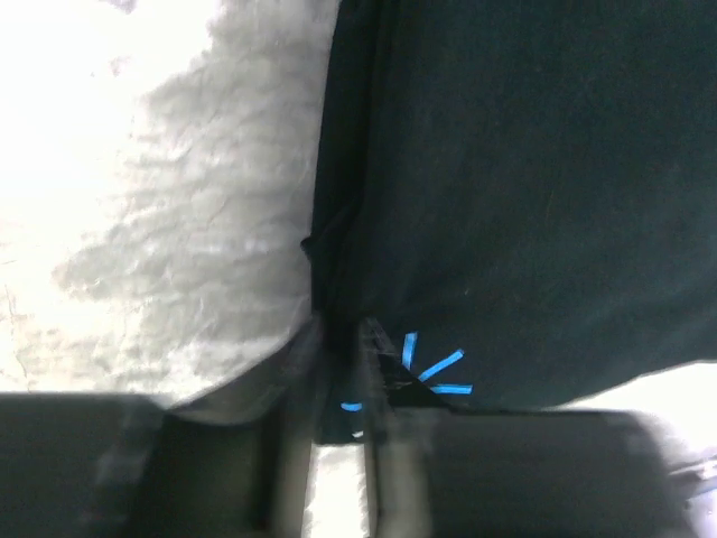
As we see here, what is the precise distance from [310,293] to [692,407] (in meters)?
0.370

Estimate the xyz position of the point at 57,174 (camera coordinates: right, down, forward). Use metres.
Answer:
(-0.072, -0.023, 0.104)

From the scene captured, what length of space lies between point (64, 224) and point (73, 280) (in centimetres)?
1.7

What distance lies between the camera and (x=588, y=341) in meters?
0.193

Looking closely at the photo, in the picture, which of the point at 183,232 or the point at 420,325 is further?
the point at 420,325

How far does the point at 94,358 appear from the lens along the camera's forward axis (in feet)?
0.445

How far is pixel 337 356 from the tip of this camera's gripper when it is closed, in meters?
0.014

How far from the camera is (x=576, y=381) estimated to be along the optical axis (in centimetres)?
21.0

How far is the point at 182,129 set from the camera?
0.353ft

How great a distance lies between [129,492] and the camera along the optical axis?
32 millimetres

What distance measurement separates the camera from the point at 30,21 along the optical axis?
0.087m

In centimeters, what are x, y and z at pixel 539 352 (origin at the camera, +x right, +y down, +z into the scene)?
(7.7, 3.4, 18.5)

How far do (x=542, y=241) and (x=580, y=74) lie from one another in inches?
2.14

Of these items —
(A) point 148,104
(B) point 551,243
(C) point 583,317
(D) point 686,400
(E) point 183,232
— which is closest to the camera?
(A) point 148,104

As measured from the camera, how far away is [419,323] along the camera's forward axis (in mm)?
160

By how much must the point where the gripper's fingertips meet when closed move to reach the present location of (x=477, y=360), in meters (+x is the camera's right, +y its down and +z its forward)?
(0.055, 0.018, 0.027)

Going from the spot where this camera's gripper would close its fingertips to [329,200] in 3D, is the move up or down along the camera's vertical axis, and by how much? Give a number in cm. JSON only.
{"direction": "up", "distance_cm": 3.9}

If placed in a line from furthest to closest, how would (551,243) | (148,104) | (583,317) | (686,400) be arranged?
1. (686,400)
2. (583,317)
3. (551,243)
4. (148,104)

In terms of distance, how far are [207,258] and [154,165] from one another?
0.031 m

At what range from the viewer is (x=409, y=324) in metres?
0.159

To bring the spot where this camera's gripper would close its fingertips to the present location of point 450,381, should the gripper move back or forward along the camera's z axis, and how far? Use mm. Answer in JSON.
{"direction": "forward", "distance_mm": 29}

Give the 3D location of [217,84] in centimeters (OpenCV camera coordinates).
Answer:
(-3.3, -4.5, 10.5)

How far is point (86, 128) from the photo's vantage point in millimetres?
100

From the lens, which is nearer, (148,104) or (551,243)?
(148,104)

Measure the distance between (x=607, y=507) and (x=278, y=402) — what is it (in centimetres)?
5.6

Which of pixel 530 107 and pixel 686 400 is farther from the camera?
pixel 686 400

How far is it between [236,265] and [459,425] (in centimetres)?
11.2
